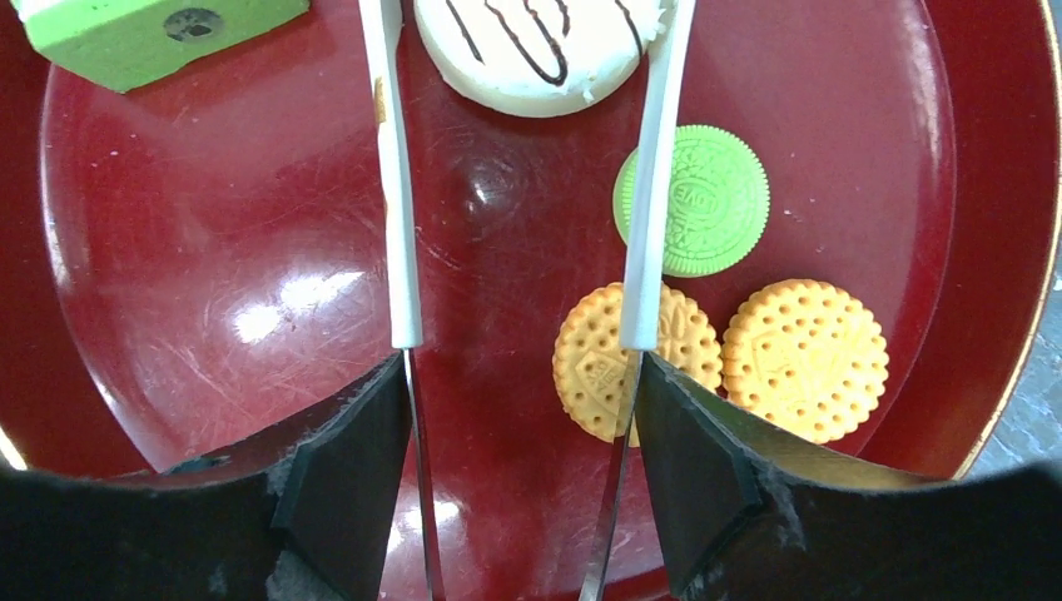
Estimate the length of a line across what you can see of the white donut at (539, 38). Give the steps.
Physical size ~ 5.6 cm
Opposite edges: (431, 58), (639, 58)
Size in the image = 639 - 431 = 208 px
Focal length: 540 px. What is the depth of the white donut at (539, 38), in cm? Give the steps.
Distance from the camera = focal length * physical size / size in the image = 540 * 5.6 / 208 = 14.5 cm
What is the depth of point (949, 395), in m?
0.156
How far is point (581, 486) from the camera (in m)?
0.165
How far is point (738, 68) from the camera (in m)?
0.166
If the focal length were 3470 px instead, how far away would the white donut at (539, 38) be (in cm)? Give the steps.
Distance from the camera = focal length * physical size / size in the image = 3470 * 5.6 / 208 = 93.4 cm
